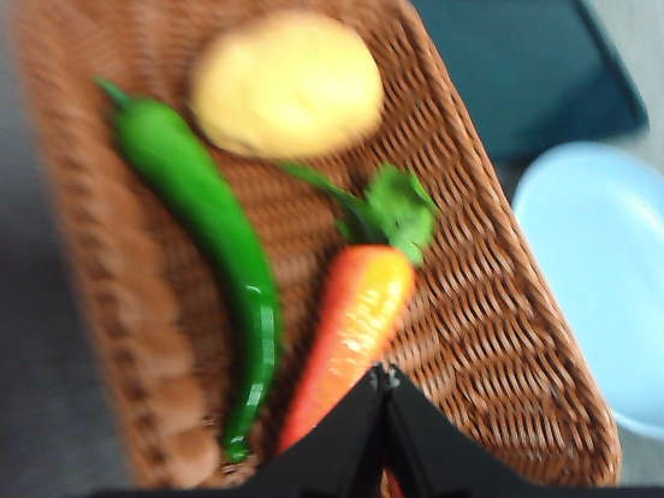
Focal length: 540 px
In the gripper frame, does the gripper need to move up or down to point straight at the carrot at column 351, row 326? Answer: For pointing at the carrot at column 351, row 326, the required vertical shift in the end effector's frame is down.
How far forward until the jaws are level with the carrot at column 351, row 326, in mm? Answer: I'd say 103 millimetres.
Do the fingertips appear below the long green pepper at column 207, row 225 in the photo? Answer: Yes.
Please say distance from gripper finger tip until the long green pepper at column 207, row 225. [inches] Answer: I estimate 5.4 inches.
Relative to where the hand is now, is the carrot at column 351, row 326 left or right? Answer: Going by the photo, left.
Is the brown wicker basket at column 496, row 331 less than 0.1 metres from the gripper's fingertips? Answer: no
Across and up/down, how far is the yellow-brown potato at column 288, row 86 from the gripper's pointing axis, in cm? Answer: It's 4.2 centimetres to the left and 6.4 centimetres up.
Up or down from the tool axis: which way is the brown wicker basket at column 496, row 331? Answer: You'd move down.
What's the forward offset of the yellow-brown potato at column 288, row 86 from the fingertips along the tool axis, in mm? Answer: Roughly 140 millimetres ahead of the tips.
